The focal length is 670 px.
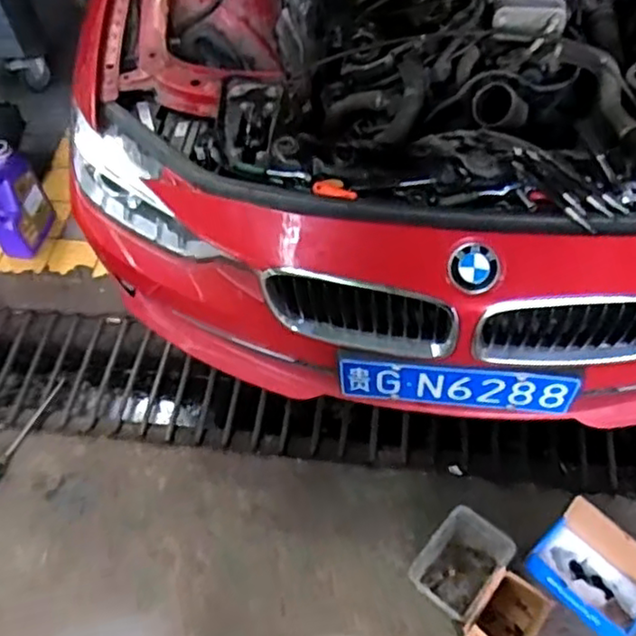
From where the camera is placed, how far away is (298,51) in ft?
5.19

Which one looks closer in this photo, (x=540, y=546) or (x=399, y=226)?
(x=399, y=226)

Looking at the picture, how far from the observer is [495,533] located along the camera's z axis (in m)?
1.40

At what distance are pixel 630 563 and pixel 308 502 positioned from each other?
68.0 centimetres

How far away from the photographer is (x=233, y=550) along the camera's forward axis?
4.922ft

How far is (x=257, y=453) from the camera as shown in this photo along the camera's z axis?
5.496ft

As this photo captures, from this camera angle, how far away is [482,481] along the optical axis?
1.58m

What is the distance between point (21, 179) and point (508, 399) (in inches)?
56.02

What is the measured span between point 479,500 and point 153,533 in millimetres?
761

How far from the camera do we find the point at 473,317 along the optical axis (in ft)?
3.60

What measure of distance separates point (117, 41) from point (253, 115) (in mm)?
328

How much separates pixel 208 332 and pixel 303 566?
56.3cm

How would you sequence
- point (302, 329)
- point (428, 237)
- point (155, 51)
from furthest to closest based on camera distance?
1. point (155, 51)
2. point (302, 329)
3. point (428, 237)

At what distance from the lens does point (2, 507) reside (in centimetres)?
161.8

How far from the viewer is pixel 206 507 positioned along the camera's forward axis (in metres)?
1.55

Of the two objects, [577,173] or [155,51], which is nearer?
[577,173]

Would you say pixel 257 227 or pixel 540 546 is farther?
pixel 540 546

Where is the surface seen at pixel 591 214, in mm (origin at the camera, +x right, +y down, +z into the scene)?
(430, -163, 1050)

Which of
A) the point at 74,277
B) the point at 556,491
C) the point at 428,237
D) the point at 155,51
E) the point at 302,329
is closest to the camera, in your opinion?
the point at 428,237

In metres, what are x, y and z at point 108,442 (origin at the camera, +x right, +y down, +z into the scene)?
(-0.522, 0.310, 1.667)

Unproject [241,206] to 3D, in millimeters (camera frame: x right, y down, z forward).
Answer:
(-130, -190, 1138)

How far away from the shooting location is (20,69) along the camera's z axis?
2217 millimetres

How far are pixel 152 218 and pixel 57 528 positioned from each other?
785mm
